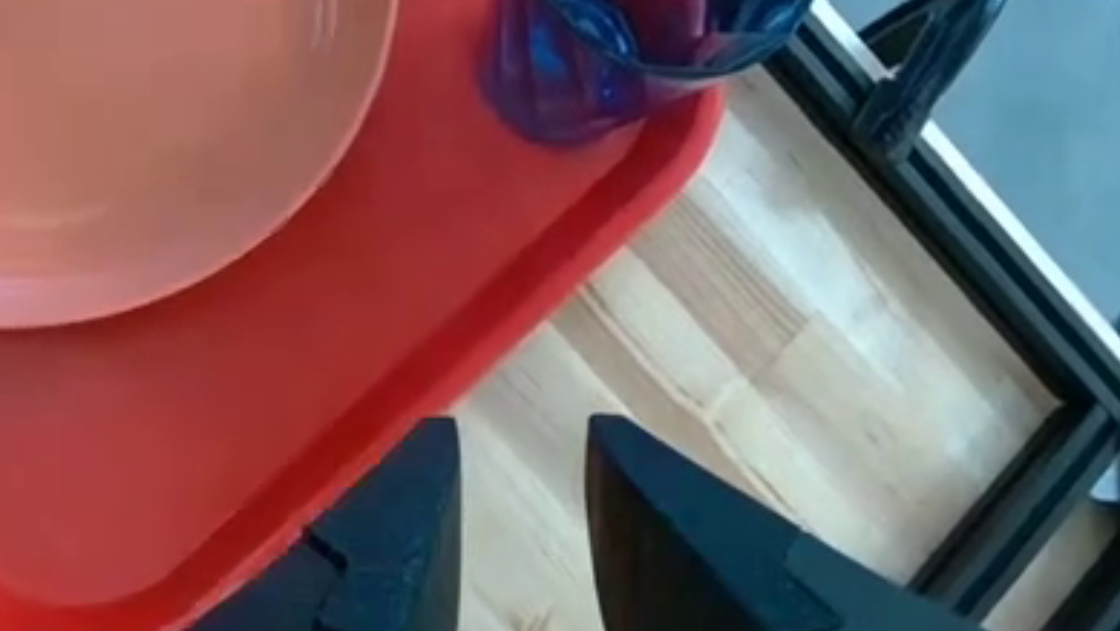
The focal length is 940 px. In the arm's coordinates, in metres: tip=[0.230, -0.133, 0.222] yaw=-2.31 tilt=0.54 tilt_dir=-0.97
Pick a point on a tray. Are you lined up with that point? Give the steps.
Tray: pixel (59, 479)
Where the gripper would land: (382, 446)
Offset right in the picture ≈ -0.111 m
Offset up in the picture ≈ -0.012 m
Picture right, in the arm's axes = (cos(yaw), sin(yaw)) = (cos(-2.31), sin(-2.31)) = (-0.674, -0.739)
Picture up, in the arm's axes = (-sin(yaw), cos(yaw)) = (0.739, -0.674)
Move = offset right × picture right + offset up × picture up = -0.111 × (-0.674, -0.739) + (-0.012) × (0.739, -0.674) = (0.066, 0.090) m
Target = tip + move = (0.230, -0.133) + (0.066, 0.090) = (0.296, -0.043) m
Length of the move = √(0.066² + 0.090²) = 0.112 m
Lined up (within 0.02 m)? 0.112 ≥ 0.02, so no
